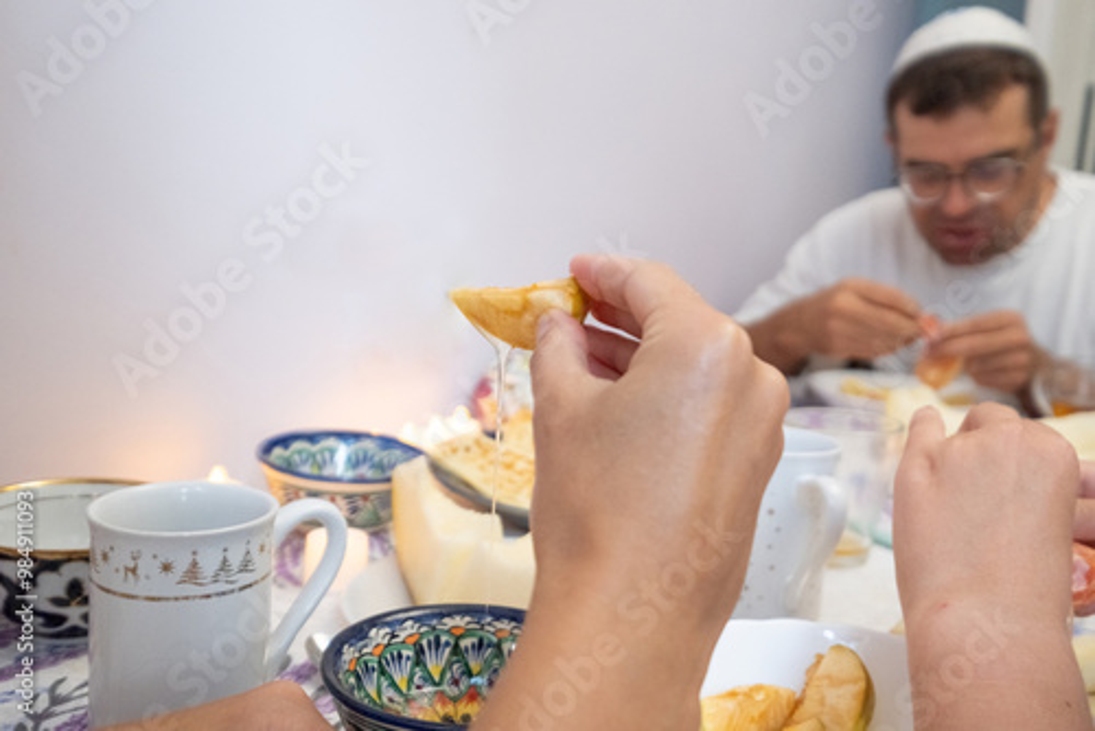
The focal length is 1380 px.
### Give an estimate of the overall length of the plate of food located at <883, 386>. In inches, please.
8.6 in

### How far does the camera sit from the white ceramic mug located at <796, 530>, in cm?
83.3 cm

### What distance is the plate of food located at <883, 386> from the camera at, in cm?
159.9 cm

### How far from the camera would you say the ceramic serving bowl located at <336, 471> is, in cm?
107.5 cm

